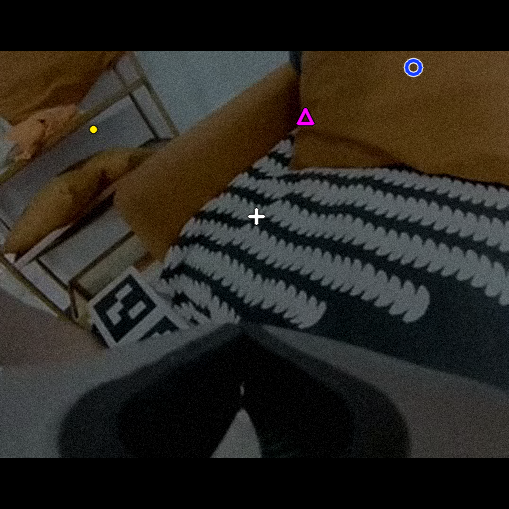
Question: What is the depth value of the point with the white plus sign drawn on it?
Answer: I'd say 492 millimeters.

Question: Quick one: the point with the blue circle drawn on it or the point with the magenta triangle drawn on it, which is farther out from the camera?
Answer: The point with the magenta triangle drawn on it is the farther one.

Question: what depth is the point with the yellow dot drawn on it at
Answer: 863 millimeters.

